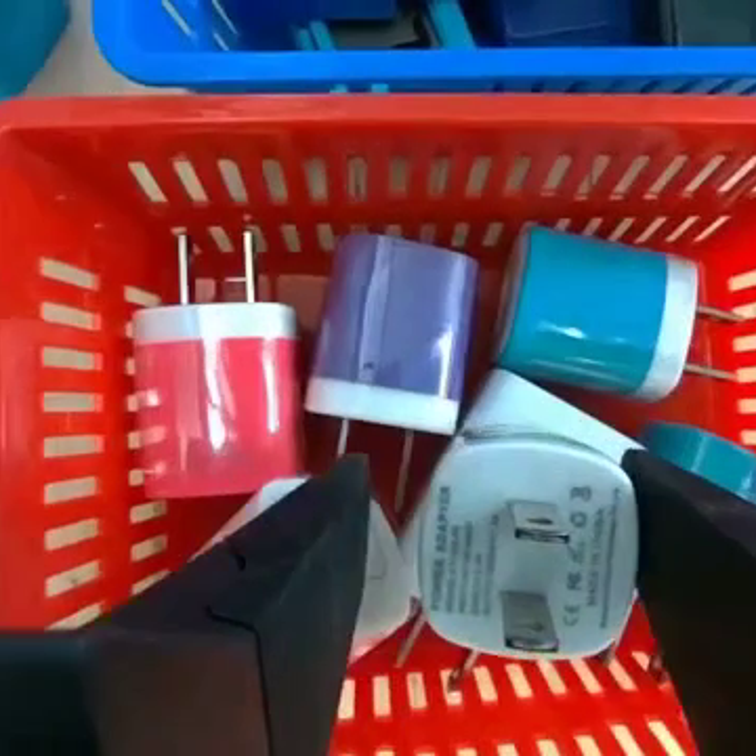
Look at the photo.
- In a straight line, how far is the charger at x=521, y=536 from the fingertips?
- Approximately 1.1 cm.
